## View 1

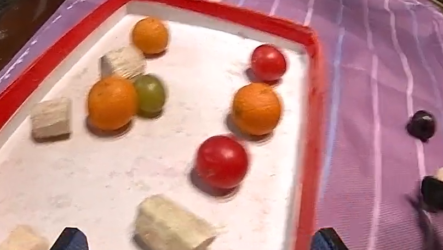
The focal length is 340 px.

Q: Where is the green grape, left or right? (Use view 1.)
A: left
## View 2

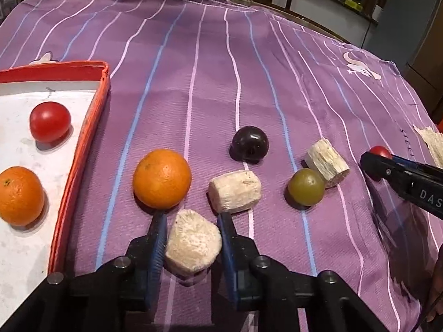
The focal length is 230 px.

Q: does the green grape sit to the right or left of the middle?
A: right
